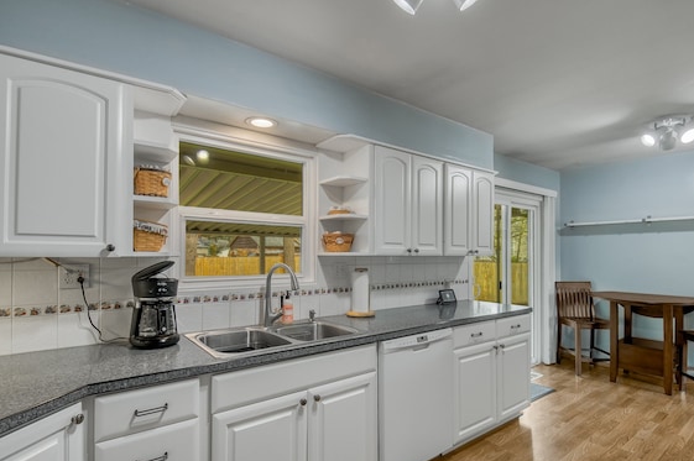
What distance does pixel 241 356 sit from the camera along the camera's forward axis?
158 cm

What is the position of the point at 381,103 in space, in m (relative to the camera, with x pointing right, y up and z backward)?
(0.25, 0.92, -2.76)

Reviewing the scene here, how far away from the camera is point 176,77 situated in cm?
191

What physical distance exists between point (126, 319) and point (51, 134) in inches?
35.6

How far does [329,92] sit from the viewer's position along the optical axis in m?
2.46

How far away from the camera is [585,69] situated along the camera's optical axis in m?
2.33

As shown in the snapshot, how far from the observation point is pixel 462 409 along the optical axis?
2.45 meters

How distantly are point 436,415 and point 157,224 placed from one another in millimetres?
1924

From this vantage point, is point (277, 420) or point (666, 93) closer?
point (277, 420)

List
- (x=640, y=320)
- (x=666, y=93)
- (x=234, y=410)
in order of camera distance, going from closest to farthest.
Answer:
1. (x=234, y=410)
2. (x=666, y=93)
3. (x=640, y=320)

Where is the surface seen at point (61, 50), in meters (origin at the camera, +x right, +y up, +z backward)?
(-1.21, 0.76, -1.66)

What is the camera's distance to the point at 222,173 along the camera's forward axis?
232 centimetres

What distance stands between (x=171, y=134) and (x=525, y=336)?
9.33 feet

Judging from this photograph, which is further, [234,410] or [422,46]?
[422,46]

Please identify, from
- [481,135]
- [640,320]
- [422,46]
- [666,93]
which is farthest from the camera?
[640,320]

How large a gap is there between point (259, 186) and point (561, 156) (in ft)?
11.6

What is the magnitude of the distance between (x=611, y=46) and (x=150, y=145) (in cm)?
246

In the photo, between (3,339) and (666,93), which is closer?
(3,339)

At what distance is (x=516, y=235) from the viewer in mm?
4434

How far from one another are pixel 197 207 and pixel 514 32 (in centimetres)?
196

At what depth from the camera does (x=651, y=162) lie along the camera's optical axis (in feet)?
13.8

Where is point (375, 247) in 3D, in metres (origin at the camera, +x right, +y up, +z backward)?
(0.19, -0.12, -2.48)

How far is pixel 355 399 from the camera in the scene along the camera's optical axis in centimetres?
191
